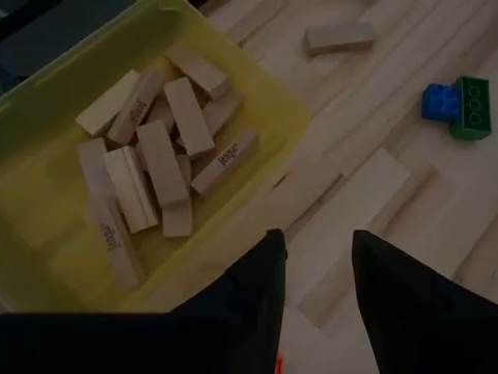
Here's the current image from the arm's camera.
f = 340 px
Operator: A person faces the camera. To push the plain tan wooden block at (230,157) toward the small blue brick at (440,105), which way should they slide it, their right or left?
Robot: left
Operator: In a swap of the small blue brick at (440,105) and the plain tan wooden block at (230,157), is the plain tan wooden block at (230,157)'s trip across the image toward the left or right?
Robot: right
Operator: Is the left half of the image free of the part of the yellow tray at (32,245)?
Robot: no
